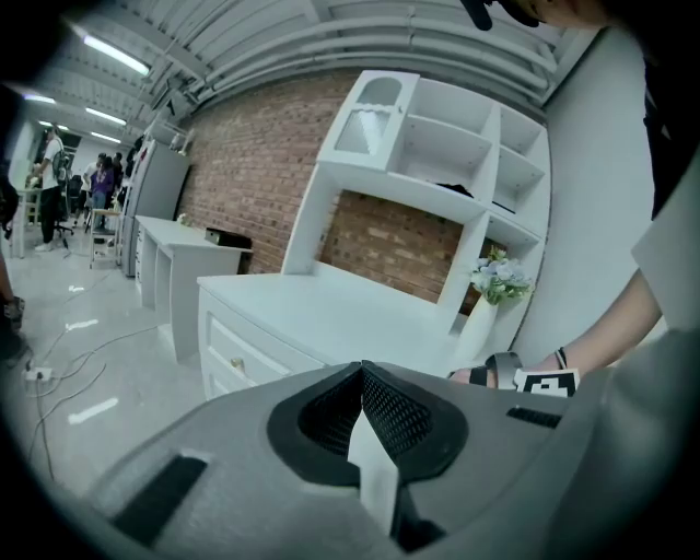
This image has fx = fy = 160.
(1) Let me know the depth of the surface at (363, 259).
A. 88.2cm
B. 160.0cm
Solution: A
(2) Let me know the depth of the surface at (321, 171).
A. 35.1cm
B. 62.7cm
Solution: B
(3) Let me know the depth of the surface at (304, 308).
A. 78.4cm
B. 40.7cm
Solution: B
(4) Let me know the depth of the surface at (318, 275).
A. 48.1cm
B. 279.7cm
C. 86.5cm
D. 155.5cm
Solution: C
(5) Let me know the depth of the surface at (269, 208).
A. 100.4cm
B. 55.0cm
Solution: A
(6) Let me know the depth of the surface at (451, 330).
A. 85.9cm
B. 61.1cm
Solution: B
